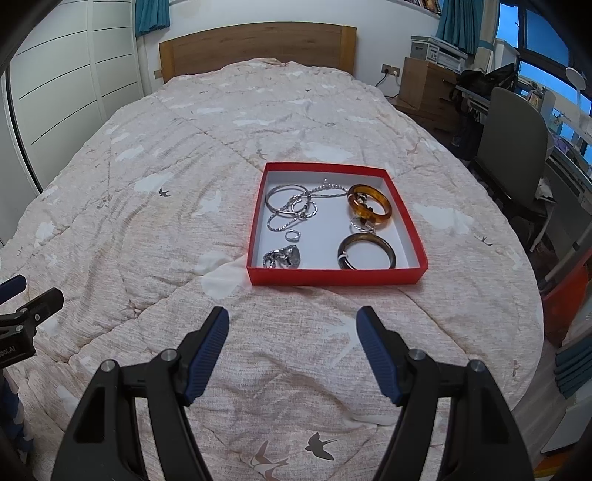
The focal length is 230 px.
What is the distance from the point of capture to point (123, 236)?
28.6cm

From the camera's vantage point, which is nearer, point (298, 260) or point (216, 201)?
point (298, 260)

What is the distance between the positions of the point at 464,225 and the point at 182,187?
48.8 centimetres

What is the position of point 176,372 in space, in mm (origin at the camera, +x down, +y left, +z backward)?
(44, 41, -65)

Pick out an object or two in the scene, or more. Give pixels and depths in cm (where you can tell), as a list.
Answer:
- tangled silver chains (293,208)
- amber bangle (370,204)
- bed quilt (184,229): 29.6 cm
- dark bangle (366,251)

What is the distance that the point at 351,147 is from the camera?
1.528ft

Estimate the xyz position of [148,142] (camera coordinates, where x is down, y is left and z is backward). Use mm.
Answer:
(-312, 418, -512)

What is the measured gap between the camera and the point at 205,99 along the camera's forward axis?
0.805 metres

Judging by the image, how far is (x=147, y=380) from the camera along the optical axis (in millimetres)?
55

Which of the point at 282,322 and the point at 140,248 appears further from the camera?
the point at 140,248

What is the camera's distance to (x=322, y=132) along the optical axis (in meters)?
0.525

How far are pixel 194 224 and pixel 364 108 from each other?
0.788 meters

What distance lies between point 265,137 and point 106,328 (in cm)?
49.0

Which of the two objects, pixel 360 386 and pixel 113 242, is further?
pixel 113 242

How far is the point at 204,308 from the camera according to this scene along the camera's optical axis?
221 mm

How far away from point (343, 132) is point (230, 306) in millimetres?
526

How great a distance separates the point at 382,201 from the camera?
13.13 inches

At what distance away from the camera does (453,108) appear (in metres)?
1.141
